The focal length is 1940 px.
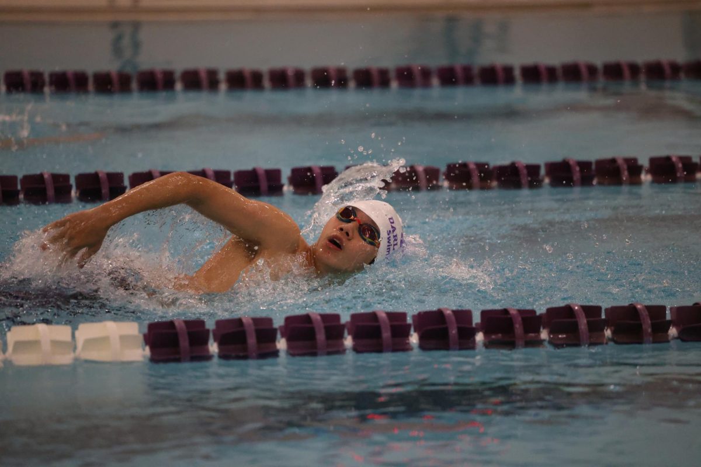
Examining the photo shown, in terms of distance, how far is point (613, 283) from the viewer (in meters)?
8.45

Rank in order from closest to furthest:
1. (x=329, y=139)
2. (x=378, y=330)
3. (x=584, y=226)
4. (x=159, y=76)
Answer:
1. (x=378, y=330)
2. (x=584, y=226)
3. (x=329, y=139)
4. (x=159, y=76)

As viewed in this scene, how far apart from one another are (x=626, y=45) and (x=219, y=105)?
5280mm

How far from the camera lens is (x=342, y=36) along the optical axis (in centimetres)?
1950

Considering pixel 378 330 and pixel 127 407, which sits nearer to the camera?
pixel 127 407

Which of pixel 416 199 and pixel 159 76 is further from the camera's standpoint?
pixel 159 76

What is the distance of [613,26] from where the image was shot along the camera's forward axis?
2042 cm

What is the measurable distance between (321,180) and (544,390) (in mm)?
5118

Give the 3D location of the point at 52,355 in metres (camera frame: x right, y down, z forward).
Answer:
(-1.03, 0.42, 6.73)

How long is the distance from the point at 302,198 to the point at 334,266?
11.3 feet

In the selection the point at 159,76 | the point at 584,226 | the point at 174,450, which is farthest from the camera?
the point at 159,76

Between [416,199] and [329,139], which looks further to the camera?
[329,139]

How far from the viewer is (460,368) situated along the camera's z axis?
6.80 meters

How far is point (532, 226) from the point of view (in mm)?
10219

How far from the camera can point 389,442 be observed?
563 cm

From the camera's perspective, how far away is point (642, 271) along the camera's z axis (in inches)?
344

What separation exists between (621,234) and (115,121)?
17.3ft

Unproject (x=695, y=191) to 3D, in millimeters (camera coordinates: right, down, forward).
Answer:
(2039, -247, 11461)

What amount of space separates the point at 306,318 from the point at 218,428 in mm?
1490

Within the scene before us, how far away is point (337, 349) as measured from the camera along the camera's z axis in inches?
277

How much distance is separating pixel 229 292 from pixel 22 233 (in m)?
1.86

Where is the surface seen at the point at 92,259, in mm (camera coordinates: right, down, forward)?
(-1011, 102, 7598)

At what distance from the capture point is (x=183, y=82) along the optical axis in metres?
16.1
